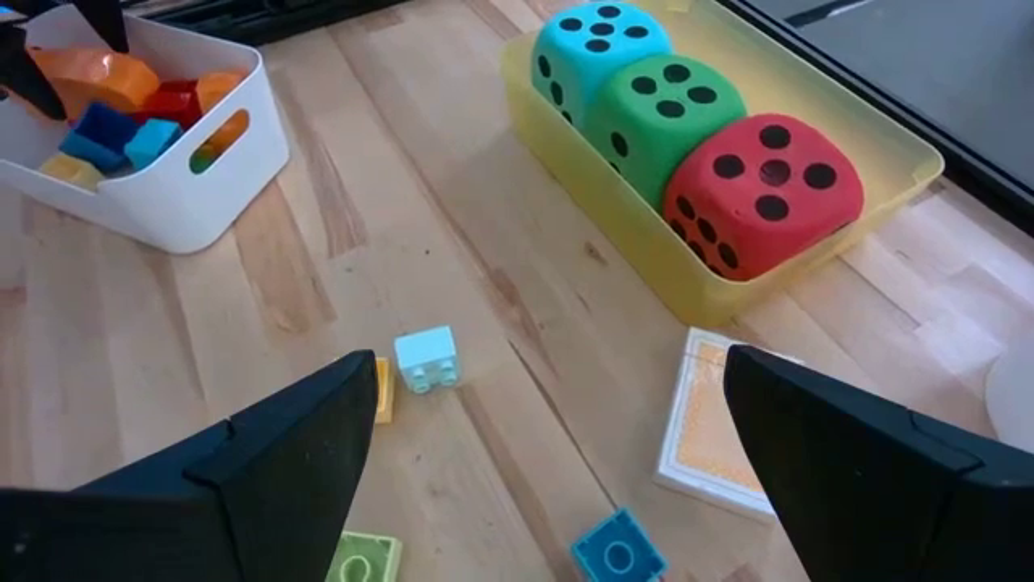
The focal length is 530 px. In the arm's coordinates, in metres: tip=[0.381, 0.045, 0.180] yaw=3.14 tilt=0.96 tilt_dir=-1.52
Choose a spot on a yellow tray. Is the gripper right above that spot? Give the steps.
Yellow tray: pixel (882, 162)
Spot straight below the gripper: (562, 535)
Offset right in the picture ~ 0.233 m
Offset up in the picture ~ 0.228 m
Picture right, in the arm's axes = (cos(yaw), sin(yaw)) = (cos(3.14), sin(3.14)) = (-1.000, 0.002)
Picture up, in the arm's axes = (-sin(yaw), cos(yaw)) = (-0.002, -1.000)
Move = offset right * picture right + offset up * picture up = 0.233 * (-1.000, 0.002) + 0.228 * (-0.002, -1.000) = (-0.233, -0.228) m
Target = tip + move = (0.381, 0.045) + (-0.233, -0.228) = (0.148, -0.183) m
Length of the move = sqrt((-0.233)**2 + (-0.228)**2) = 0.326 m
Lined up (within 0.02 m)? 0.326 >= 0.02, so no
